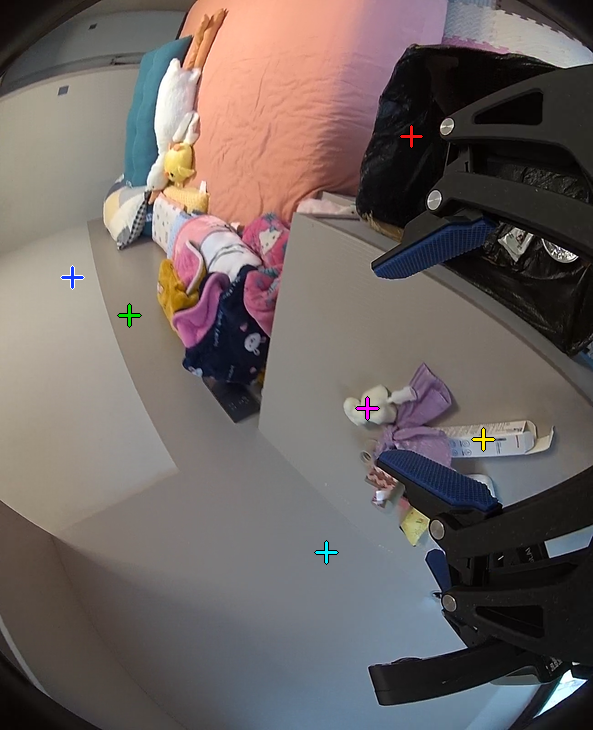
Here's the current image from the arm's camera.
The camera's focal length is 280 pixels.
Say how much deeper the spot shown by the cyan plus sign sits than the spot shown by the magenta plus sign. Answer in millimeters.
135
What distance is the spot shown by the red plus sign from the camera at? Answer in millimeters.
295
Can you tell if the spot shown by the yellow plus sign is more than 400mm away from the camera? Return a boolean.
False
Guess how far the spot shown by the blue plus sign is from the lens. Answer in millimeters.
1006
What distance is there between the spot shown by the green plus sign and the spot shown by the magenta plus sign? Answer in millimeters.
940
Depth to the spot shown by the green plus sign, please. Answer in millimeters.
877
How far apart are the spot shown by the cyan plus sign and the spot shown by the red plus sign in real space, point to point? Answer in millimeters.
755
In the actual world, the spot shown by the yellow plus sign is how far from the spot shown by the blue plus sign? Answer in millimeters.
1659
